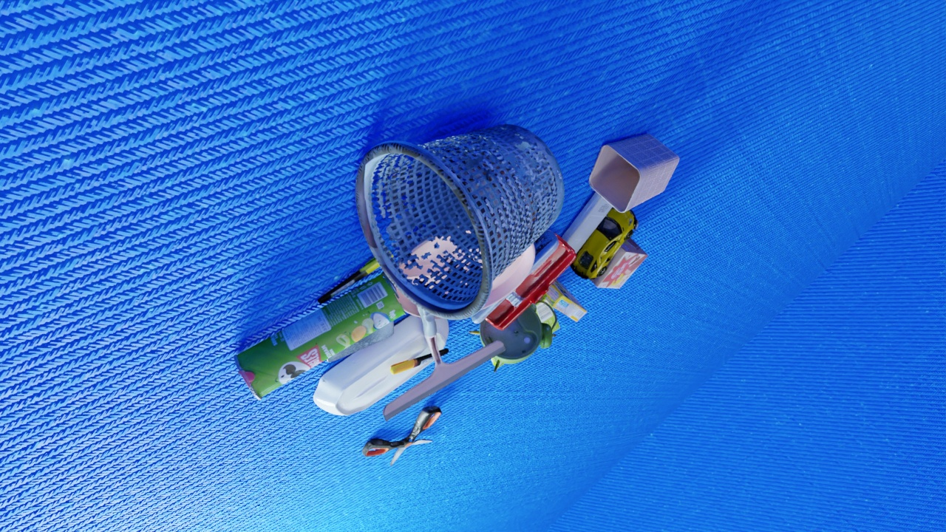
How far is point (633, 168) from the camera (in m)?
1.08
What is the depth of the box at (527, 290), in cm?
117.1
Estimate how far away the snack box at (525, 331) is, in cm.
134.5
